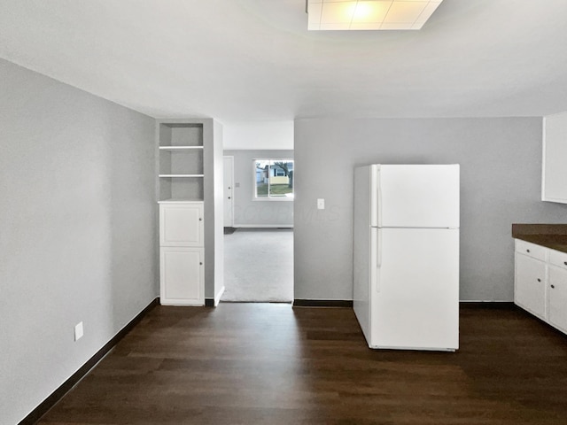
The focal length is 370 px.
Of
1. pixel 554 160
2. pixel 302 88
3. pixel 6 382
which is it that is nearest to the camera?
pixel 6 382

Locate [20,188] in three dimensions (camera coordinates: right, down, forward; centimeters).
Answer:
(-155, -14, 217)

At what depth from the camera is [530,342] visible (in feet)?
11.1

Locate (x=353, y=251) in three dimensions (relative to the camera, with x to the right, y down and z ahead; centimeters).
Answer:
(81, 44, 421)

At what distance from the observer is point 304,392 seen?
259cm

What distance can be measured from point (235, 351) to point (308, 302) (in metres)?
1.34

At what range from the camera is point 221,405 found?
96.4 inches

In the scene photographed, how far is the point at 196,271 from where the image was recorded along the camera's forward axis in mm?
4316

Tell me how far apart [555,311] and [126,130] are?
4.45 metres

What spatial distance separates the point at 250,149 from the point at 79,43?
27.1ft

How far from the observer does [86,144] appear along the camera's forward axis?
9.41ft

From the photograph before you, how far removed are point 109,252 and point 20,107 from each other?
146 centimetres

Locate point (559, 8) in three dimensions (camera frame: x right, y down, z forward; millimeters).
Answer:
(1116, -826, 1484)

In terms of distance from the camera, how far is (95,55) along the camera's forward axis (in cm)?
201

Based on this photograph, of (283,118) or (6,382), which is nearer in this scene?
(6,382)

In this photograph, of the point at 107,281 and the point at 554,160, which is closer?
the point at 107,281

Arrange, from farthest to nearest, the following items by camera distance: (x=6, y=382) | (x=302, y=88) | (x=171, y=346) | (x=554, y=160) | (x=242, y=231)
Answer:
(x=242, y=231)
(x=554, y=160)
(x=171, y=346)
(x=302, y=88)
(x=6, y=382)

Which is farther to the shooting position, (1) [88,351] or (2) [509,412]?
(1) [88,351]

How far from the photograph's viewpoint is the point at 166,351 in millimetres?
3229

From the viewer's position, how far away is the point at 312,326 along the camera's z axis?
3760 mm

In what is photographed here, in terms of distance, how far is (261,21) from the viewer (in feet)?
5.28

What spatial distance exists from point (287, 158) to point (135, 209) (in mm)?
6983

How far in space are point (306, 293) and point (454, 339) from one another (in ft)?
5.53
